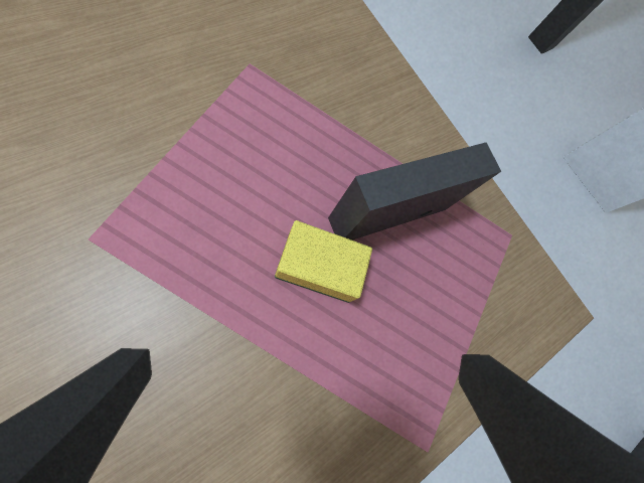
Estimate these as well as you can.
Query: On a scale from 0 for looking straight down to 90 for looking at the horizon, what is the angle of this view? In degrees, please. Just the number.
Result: 21
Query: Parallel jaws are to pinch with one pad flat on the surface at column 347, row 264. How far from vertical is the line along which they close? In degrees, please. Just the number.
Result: 0
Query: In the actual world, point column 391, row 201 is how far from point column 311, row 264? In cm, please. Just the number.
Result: 11
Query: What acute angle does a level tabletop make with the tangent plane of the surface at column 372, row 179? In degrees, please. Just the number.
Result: 0
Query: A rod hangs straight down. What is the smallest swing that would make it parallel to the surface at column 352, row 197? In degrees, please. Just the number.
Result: 0
